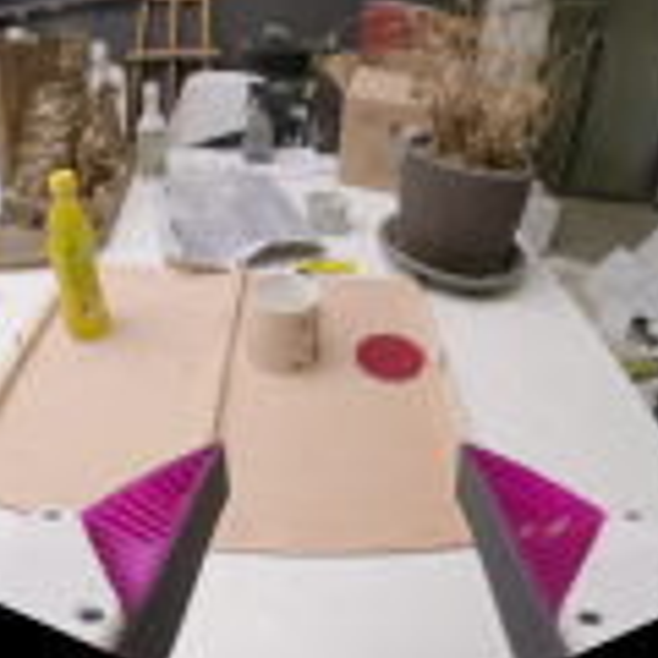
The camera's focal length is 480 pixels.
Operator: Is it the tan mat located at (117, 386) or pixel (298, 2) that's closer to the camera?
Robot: The tan mat located at (117, 386).
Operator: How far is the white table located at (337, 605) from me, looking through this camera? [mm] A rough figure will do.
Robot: 366 millimetres.
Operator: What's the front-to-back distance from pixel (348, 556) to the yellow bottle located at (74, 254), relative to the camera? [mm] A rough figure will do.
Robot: 105 millimetres.
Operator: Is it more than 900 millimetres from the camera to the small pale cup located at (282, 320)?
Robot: No.
